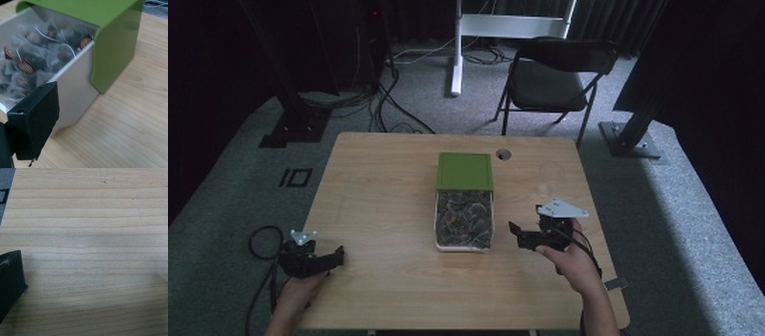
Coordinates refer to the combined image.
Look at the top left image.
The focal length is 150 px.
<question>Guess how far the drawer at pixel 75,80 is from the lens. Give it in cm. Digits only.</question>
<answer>17.5</answer>
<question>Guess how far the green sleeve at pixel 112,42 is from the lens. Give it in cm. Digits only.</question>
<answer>20.0</answer>
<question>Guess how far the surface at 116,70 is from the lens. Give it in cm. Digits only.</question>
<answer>26.2</answer>
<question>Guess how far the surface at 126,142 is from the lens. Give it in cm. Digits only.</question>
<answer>20.7</answer>
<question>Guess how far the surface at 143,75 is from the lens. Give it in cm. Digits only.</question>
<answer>28.3</answer>
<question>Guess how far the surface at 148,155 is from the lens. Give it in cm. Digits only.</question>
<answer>19.2</answer>
